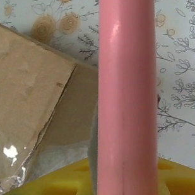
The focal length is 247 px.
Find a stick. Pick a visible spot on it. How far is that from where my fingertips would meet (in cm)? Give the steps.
Where the fingertips would meet: at (123, 167), depth ≈ 9.3 cm
Stick: at (127, 60), depth ≈ 5.1 cm
Forward = object depth - fingertip depth = 5.1 - 9.3 = -4.2 cm
Right of the fingertips ≈ 0.0 cm
Down from the fingertips ≈ -3.8 cm
Total distance = sqrt(forward^2 + right^2 + down^2) = sqrt((-4.2)^2 + 0.0^2 + (-3.8)^2) = 5.7 cm
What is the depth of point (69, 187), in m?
0.071
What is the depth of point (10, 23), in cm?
36.1
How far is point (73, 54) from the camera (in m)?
0.309
